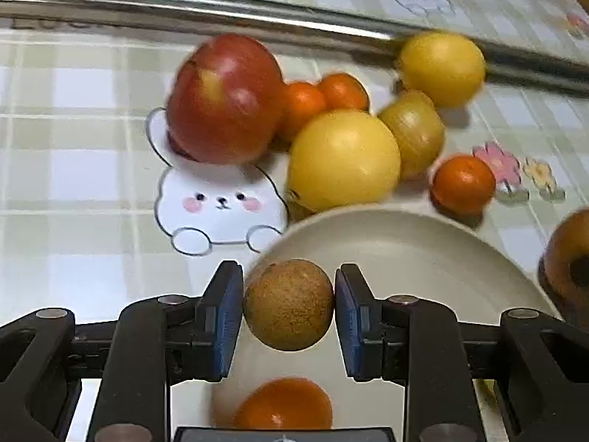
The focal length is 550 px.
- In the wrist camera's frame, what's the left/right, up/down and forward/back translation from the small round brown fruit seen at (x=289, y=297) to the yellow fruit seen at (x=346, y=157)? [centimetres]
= right: 2.9; up: 3.3; forward: 12.9
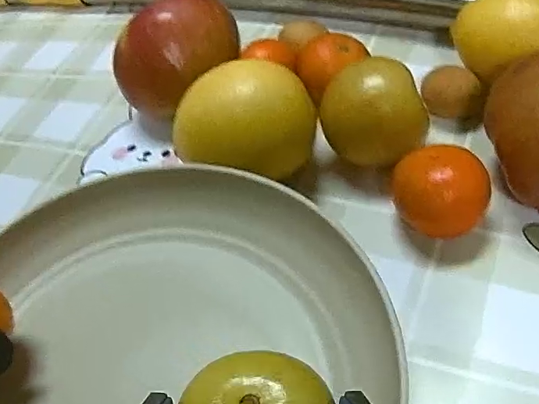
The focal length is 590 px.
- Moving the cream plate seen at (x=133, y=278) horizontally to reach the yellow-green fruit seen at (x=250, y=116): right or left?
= right
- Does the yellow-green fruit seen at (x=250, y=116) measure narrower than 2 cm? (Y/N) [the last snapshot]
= N
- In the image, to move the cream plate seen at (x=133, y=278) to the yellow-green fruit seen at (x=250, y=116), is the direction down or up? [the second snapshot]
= up
